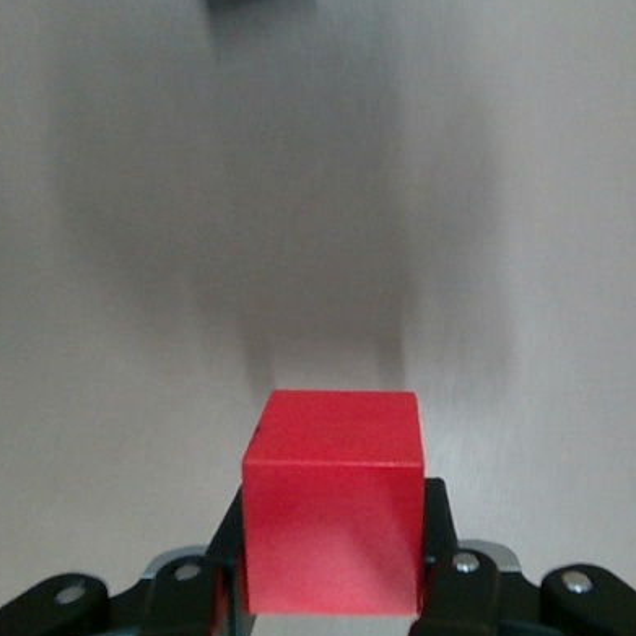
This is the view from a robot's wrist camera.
The real width of the red cube at 334,472 is roughly 3.5 centimetres.
In this image, the depth of the red cube at 334,472 is roughly 12.2 centimetres.
